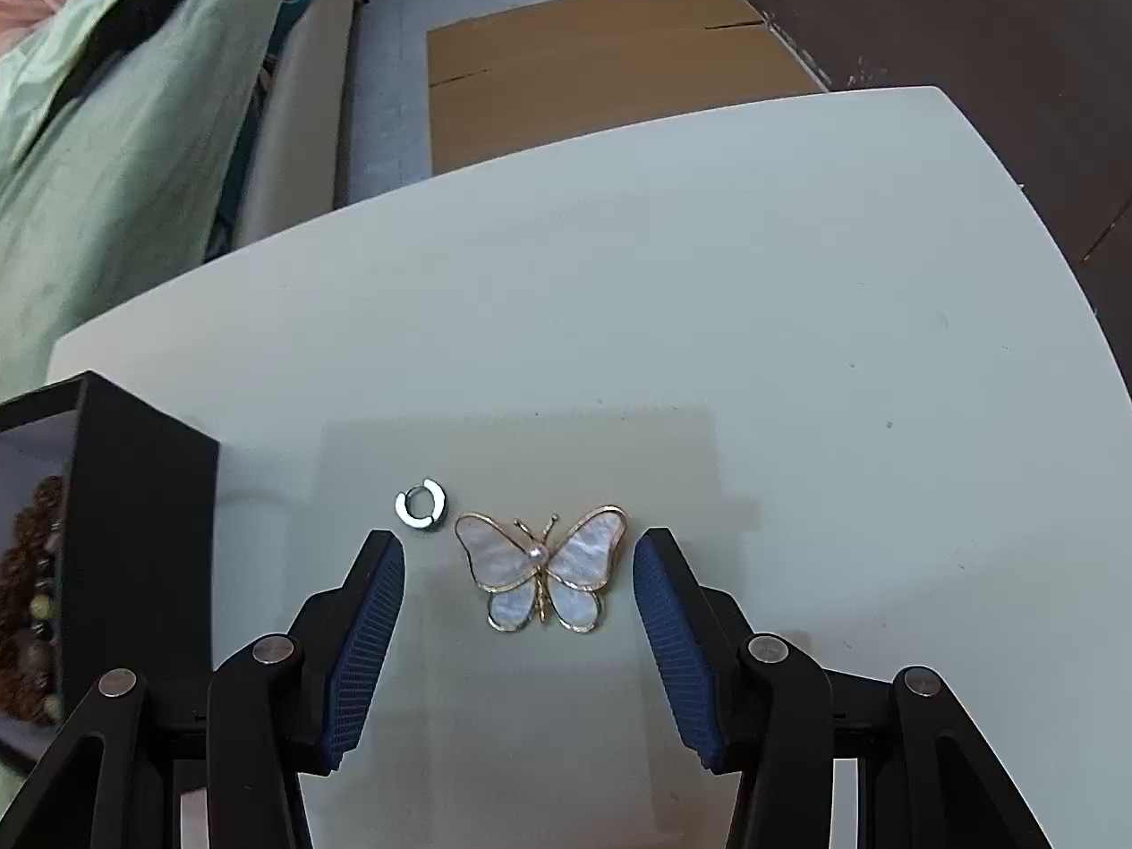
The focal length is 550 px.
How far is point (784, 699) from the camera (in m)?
0.065
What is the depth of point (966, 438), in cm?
10.8
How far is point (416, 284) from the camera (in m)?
0.165
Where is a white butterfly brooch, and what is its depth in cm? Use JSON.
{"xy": [529, 581], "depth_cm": 12.6}
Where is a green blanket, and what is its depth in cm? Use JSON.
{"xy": [111, 214], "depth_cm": 27.9}
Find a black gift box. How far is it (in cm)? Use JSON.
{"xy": [140, 476], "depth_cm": 12.6}
